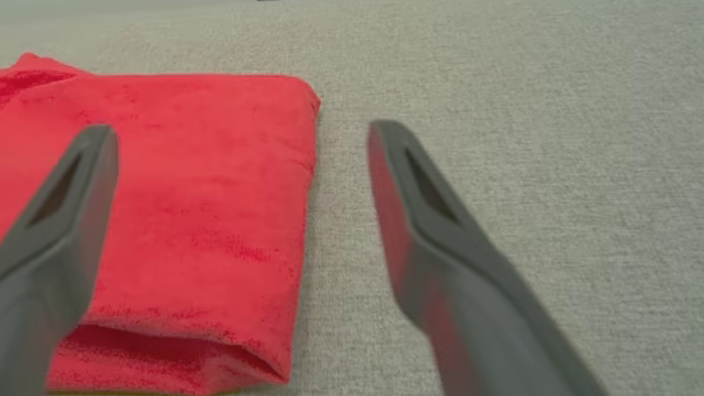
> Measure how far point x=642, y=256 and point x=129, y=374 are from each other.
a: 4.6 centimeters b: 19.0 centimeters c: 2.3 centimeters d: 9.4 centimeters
b
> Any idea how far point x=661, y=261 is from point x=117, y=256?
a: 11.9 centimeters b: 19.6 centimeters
b
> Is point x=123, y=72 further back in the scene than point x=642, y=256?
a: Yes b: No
a
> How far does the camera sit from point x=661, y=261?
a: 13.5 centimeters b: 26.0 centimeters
b
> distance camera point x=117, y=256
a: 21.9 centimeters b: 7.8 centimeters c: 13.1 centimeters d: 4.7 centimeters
a
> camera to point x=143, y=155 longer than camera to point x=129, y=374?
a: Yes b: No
a
